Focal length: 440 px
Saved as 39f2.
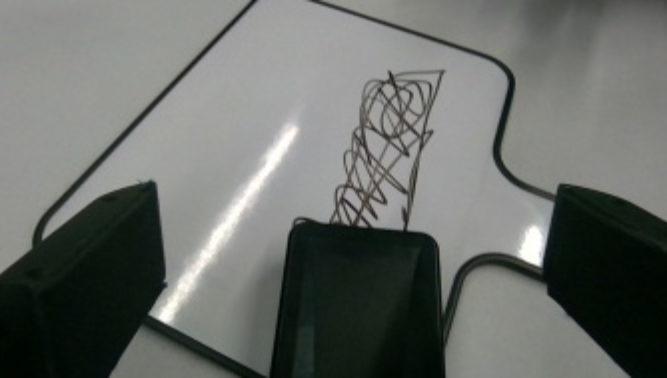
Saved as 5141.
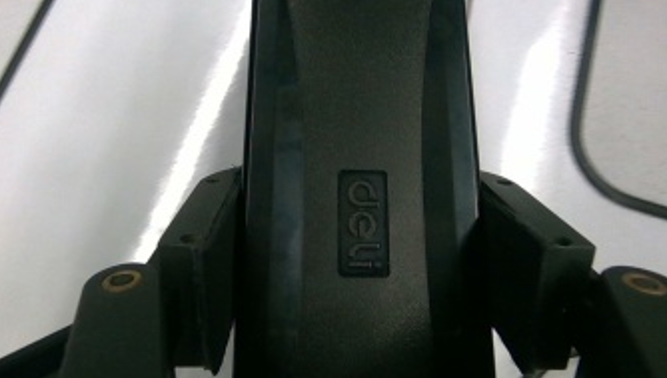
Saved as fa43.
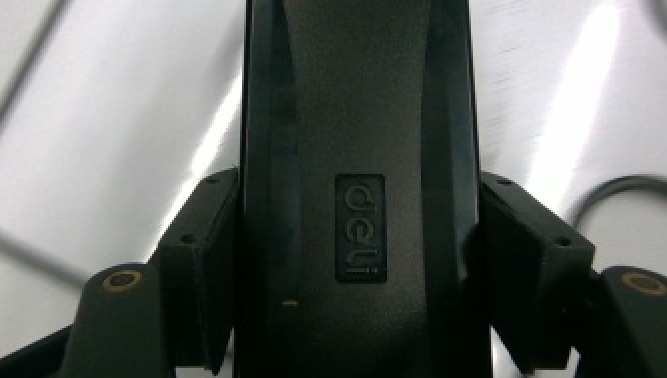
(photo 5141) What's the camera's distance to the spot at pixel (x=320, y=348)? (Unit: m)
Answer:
0.074m.
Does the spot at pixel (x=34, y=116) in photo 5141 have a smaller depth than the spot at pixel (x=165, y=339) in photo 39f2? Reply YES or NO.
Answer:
YES.
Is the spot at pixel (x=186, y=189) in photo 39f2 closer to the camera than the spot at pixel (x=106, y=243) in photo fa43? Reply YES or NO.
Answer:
NO.
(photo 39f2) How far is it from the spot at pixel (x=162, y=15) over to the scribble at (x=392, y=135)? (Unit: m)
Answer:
0.161m.
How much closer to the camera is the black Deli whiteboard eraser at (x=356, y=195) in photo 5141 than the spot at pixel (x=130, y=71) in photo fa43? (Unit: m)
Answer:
0.047m.
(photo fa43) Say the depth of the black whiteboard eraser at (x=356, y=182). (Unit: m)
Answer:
0.080m.
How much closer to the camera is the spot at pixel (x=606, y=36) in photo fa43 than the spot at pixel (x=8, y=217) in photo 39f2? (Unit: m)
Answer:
0.054m.
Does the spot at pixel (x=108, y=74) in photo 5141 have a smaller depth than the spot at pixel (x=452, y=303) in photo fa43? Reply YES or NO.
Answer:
NO.
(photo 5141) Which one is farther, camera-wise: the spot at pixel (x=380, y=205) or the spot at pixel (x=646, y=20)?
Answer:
The spot at pixel (x=646, y=20).
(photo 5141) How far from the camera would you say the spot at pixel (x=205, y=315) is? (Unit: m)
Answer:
0.066m.
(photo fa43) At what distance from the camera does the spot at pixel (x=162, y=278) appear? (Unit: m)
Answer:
0.064m.
